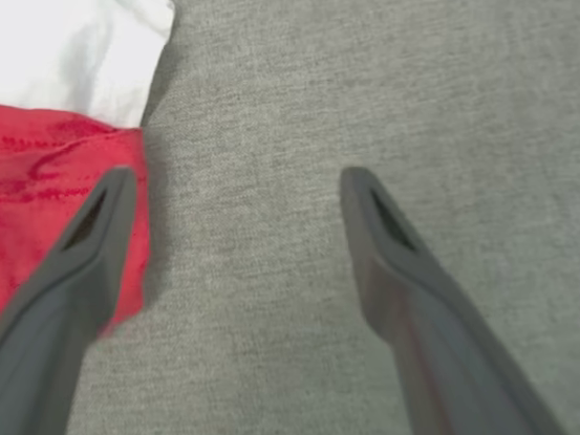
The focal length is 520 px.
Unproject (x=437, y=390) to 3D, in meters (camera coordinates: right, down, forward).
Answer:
(0.019, 0.022, 0.073)

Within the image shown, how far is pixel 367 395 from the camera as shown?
15.8cm

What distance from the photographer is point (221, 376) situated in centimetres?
16.2

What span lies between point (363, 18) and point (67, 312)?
137 mm

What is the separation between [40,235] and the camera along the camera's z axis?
145mm

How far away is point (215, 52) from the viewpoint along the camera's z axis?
0.559 feet

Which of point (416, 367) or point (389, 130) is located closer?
point (416, 367)

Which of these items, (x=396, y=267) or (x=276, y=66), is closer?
(x=396, y=267)

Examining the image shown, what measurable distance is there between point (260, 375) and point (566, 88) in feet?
0.420

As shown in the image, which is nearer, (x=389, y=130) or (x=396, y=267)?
(x=396, y=267)

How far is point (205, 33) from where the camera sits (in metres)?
0.171

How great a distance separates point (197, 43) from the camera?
171 mm

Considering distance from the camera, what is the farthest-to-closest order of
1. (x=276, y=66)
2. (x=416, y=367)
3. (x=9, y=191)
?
1. (x=276, y=66)
2. (x=9, y=191)
3. (x=416, y=367)

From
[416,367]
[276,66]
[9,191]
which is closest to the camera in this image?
[416,367]

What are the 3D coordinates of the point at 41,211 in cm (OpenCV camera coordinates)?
(-7.4, -0.2, 14.7)

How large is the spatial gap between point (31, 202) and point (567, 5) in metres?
0.179

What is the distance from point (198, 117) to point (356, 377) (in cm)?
9.4

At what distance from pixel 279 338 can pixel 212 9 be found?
11.3 cm

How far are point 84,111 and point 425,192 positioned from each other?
0.110 meters

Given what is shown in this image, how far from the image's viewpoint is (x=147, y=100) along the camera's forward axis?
0.162 meters

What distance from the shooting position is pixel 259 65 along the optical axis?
6.64 inches

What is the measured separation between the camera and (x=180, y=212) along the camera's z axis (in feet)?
0.543

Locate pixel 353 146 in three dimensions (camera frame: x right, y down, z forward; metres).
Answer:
(0.020, -0.023, 0.164)
